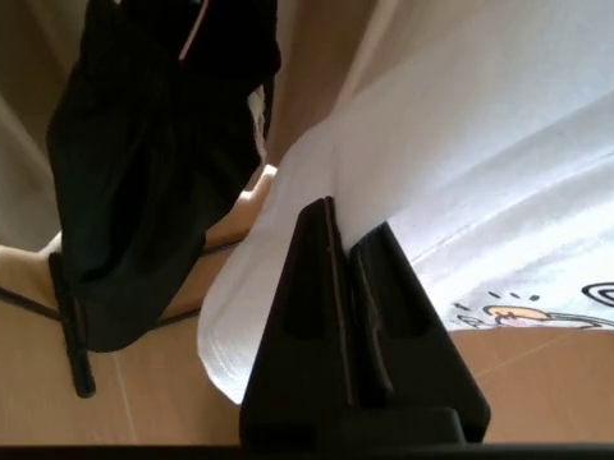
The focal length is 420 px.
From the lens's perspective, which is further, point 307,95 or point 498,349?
point 498,349

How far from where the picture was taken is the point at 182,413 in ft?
3.624

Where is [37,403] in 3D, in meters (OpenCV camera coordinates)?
(-0.687, 0.443, 1.048)

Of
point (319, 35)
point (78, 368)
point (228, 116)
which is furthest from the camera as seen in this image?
point (78, 368)

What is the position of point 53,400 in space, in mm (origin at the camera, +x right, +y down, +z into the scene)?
(-653, 440, 1057)

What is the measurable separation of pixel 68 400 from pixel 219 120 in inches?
41.45

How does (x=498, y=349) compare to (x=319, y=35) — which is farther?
(x=498, y=349)

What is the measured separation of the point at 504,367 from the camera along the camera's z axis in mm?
1307

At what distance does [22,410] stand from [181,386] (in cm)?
38.7

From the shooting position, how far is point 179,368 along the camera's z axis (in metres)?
1.142

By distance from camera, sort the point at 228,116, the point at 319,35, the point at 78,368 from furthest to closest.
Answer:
the point at 78,368, the point at 319,35, the point at 228,116

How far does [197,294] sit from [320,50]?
2.476ft

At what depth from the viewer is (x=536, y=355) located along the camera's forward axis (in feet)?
4.391

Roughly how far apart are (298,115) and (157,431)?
0.897m

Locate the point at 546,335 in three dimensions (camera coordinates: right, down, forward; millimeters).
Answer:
(793, 349, 1355)

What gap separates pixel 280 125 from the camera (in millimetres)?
1075

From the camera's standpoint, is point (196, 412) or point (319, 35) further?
point (196, 412)

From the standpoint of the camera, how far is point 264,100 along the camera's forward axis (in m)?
0.387

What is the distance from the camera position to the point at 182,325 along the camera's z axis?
1182 mm

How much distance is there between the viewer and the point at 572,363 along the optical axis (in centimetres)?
134.8

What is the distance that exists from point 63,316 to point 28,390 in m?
0.197

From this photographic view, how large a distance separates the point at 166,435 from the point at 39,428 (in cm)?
31.2

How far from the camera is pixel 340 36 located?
773mm
